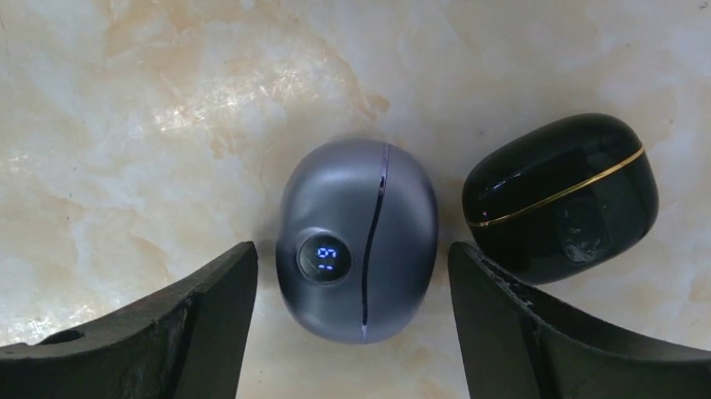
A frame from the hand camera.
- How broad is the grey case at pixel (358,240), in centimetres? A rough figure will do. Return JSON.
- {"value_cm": 5}
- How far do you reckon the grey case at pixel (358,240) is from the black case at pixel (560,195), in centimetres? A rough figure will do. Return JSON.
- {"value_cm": 6}
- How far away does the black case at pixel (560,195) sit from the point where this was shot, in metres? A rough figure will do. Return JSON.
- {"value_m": 0.12}
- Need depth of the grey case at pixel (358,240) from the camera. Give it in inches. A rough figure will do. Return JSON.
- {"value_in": 5}
